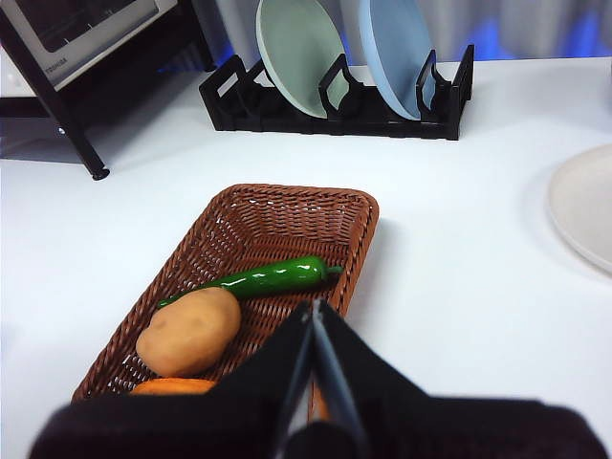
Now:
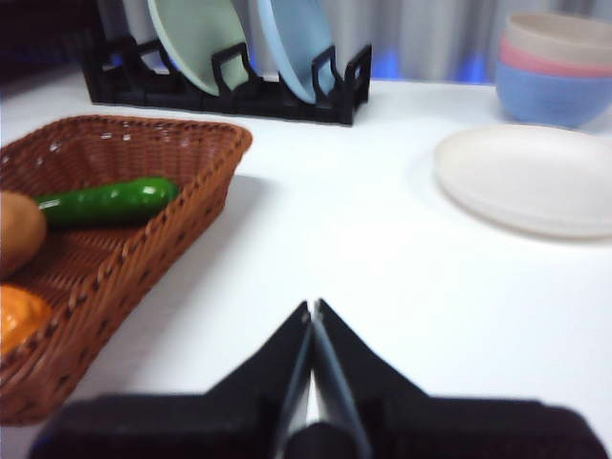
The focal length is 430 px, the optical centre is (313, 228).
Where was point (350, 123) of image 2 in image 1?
[457, 138]
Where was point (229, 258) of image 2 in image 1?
[373, 317]
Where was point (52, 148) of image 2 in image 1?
[218, 221]
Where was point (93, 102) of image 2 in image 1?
[216, 131]
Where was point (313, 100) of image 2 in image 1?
[418, 118]
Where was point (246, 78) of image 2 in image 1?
[347, 90]
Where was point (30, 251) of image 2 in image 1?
[236, 334]
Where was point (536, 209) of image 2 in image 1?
out of view
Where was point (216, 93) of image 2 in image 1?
[324, 116]
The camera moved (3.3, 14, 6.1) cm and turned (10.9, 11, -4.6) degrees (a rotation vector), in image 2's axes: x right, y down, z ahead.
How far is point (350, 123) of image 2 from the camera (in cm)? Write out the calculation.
In image 1: (457, 138)
Lens distortion: small
Without the rotation = (457, 138) rotated by (-10.9, -11, 4.6) degrees = (371, 231)
Parallax in y = 231 − 123 = 108 px
Pixels from centre = 231 − 228 = 3 px
Depth = (focal length × move down − pixels from centre × move ahead) ÷ parallax = (430 × 14 − 3 × 6.1) ÷ 108 = (6020 − 18.3) ÷ 108 = 6001.7 ÷ 108 = 55.6 cm
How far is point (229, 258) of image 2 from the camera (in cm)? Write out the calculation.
In image 1: (373, 317)
Lens distortion: small
Without the rotation = (373, 317) rotated by (-10.9, -11, 4.6) degrees = (280, 408)
Parallax in y = 408 − 258 = 150 px
Pixels from centre = 408 − 228 = 180 px
Depth = (focal length × move down − pixels from centre × move ahead) ÷ parallax = (430 × 14 − 180 × 6.1) ÷ 150 = (6020 − 1098) ÷ 150 = 4922 ÷ 150 = 32.8 cm
